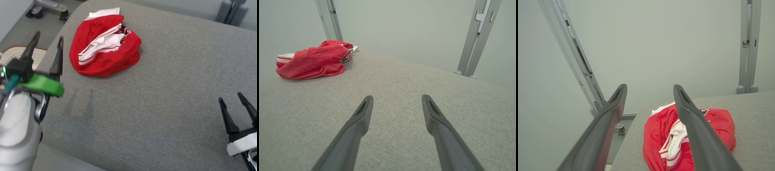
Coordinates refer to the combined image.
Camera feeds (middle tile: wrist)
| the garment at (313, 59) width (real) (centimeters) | 7.5 |
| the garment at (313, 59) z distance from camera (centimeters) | 30.5 |
